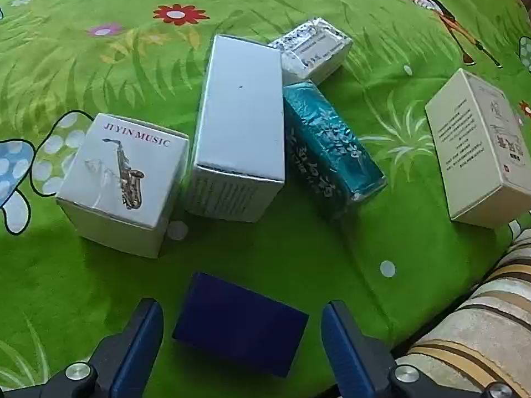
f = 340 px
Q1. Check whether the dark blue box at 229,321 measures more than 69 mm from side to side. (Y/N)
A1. N

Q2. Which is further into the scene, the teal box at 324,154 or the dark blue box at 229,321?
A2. the teal box

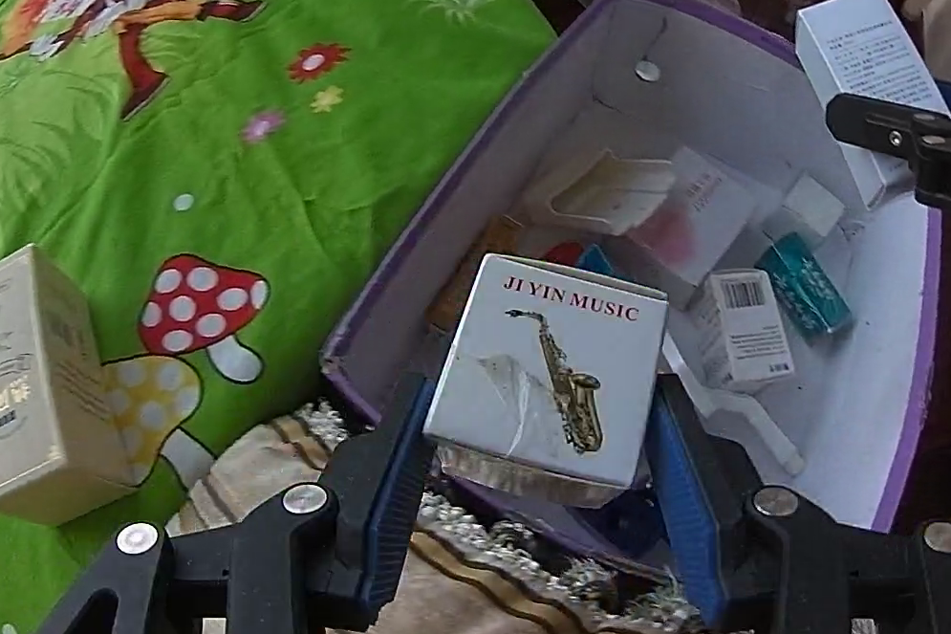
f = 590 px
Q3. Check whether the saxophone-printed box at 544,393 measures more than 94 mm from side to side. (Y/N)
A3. N

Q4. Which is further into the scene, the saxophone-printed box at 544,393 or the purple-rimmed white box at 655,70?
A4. the purple-rimmed white box

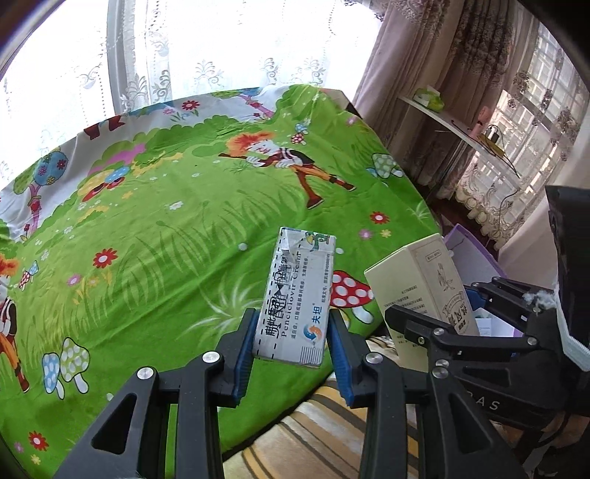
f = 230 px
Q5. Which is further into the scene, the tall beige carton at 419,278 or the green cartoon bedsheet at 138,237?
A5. the green cartoon bedsheet

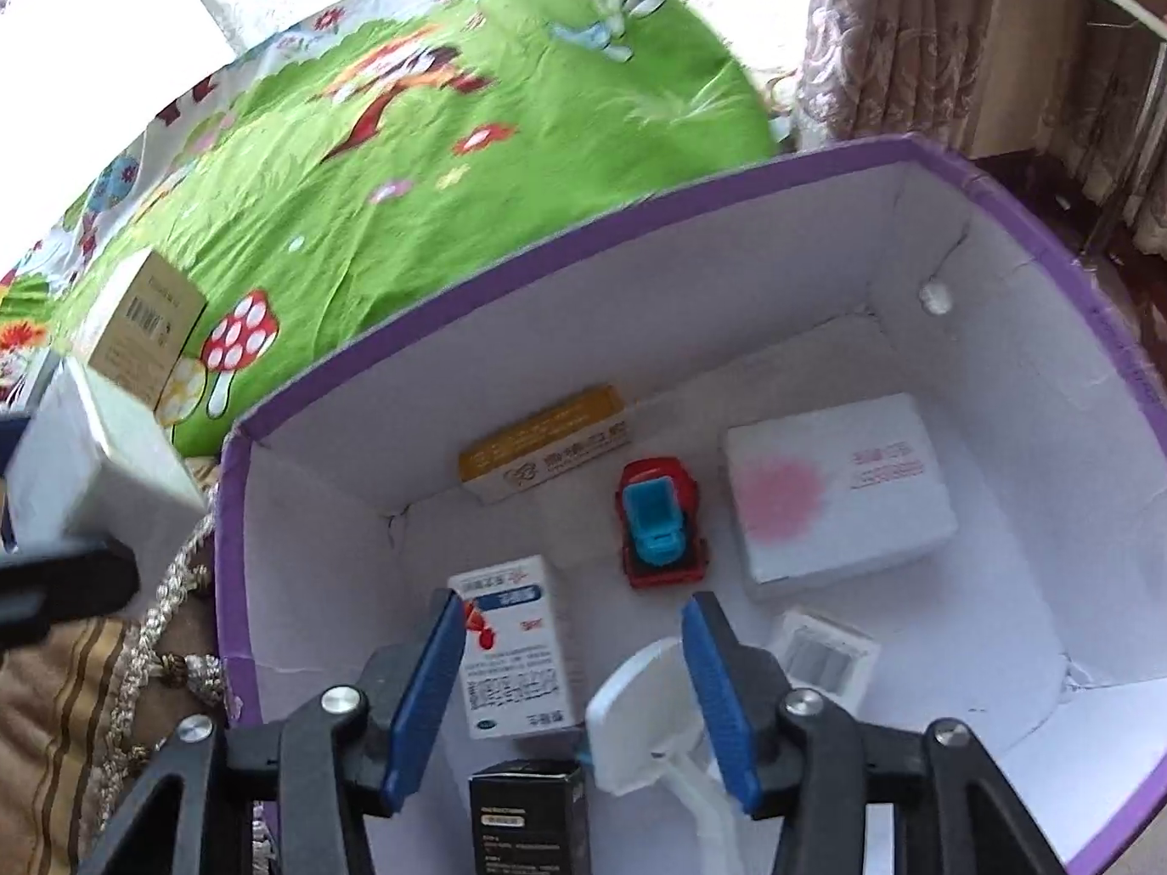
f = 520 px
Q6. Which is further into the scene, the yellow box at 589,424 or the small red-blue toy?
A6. the yellow box

